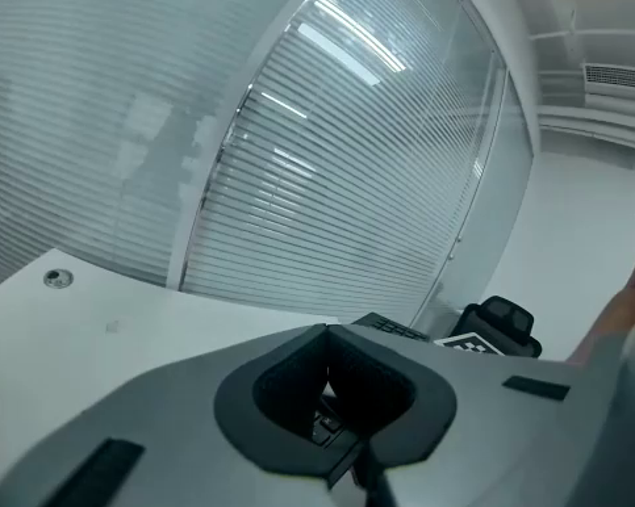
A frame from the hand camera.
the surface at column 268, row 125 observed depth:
14.9 inches.
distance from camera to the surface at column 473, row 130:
25.3 inches.
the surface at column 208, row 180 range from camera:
14.4 inches.
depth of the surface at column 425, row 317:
39.6 inches.
